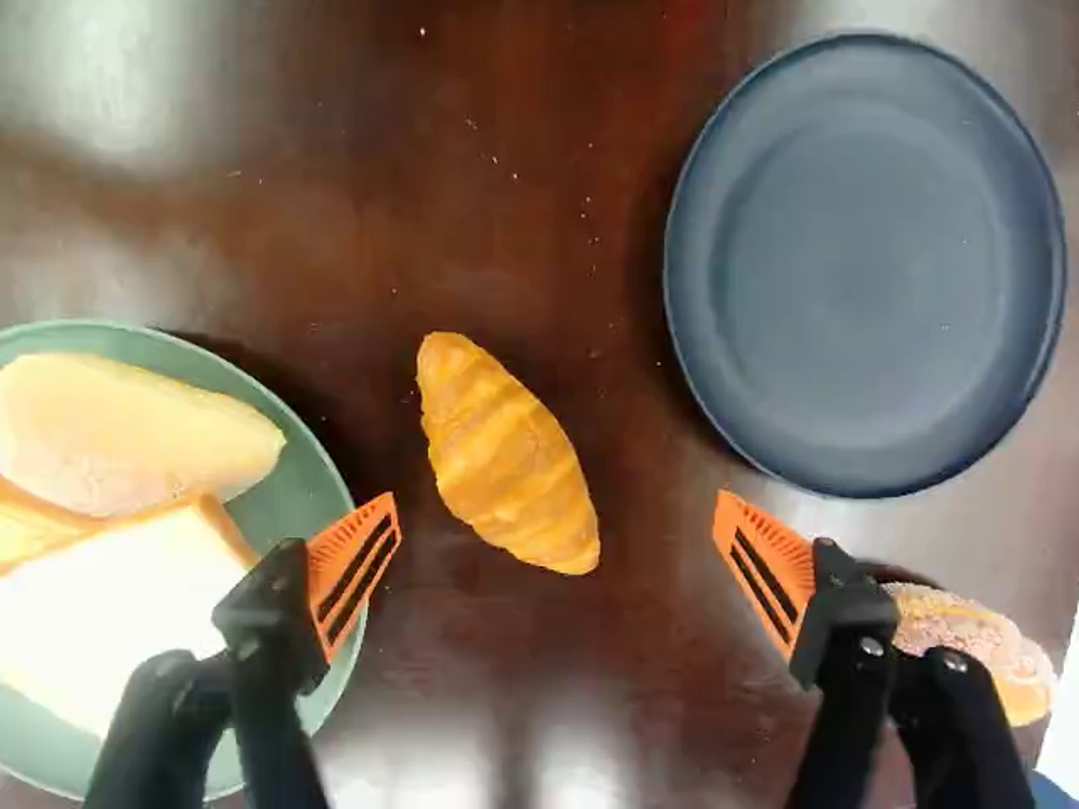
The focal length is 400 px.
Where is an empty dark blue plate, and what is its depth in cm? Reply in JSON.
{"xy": [865, 260], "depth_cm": 23.1}
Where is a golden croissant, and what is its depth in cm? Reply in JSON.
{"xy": [506, 457], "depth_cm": 18.1}
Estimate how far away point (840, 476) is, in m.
0.237
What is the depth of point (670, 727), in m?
0.253
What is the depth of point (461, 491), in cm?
18.5
